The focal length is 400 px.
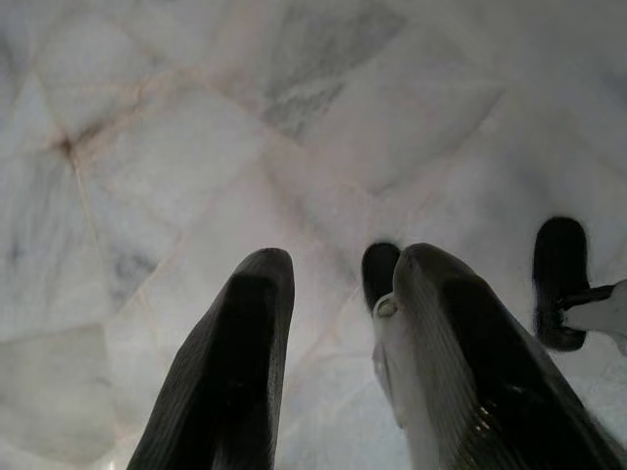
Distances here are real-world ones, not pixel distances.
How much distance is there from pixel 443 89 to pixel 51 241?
0.717 m

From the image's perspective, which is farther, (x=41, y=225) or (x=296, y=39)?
(x=41, y=225)

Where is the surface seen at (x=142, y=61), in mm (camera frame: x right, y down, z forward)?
(-294, -298, 676)

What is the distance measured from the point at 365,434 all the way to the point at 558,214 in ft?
1.520

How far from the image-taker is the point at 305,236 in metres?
0.650

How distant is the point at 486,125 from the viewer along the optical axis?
60.7 cm

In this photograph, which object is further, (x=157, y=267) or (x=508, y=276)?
(x=157, y=267)

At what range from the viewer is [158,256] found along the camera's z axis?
68.5 centimetres

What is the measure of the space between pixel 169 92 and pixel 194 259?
286mm

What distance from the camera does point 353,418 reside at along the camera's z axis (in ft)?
2.151

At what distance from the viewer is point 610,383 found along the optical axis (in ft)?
2.008

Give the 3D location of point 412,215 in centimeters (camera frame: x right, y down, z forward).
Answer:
(15.4, -3.1, 62.7)

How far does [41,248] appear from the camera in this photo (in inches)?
28.16

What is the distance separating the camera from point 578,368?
616 millimetres

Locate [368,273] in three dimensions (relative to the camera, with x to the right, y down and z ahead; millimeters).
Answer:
(85, 60, 629)

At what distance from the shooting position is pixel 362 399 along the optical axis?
0.651m

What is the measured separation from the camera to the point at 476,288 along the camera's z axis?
7.3 centimetres

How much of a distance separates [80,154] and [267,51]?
0.373 meters

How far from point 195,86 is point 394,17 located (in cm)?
33.9

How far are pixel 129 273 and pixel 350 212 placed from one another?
396 mm

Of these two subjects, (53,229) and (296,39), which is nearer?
(296,39)
